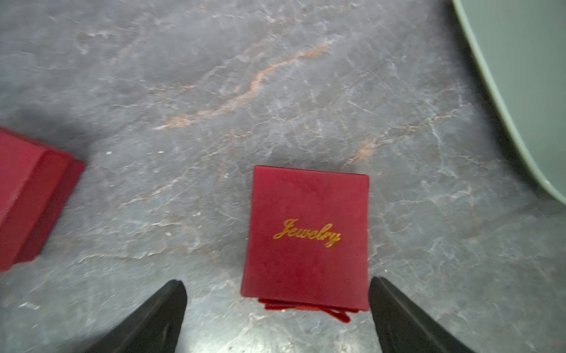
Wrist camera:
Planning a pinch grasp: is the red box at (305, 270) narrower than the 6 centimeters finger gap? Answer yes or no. No.
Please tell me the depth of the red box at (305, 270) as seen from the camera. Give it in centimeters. 13.1
